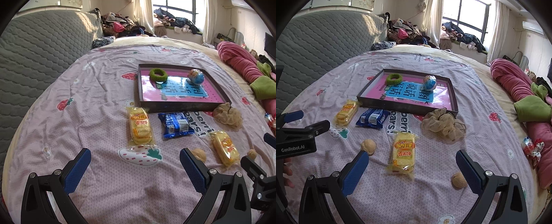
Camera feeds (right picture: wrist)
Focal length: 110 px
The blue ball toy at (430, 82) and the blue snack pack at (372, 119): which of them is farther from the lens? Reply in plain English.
The blue ball toy.
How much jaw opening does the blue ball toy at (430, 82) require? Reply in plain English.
That'd be about 4.6 cm.
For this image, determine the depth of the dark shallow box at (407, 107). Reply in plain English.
Maybe 28.4 cm.
